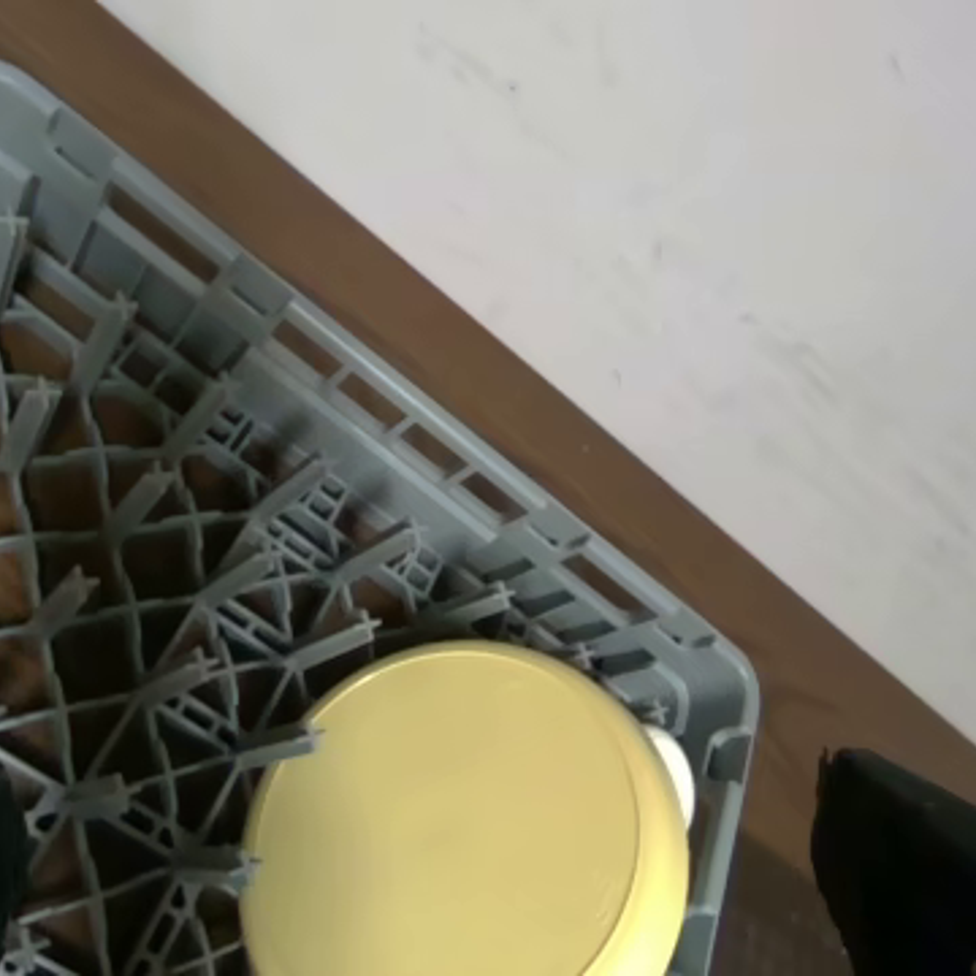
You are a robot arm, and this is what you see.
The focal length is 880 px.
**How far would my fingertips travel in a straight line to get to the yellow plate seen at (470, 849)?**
10 inches

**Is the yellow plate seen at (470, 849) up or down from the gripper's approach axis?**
down

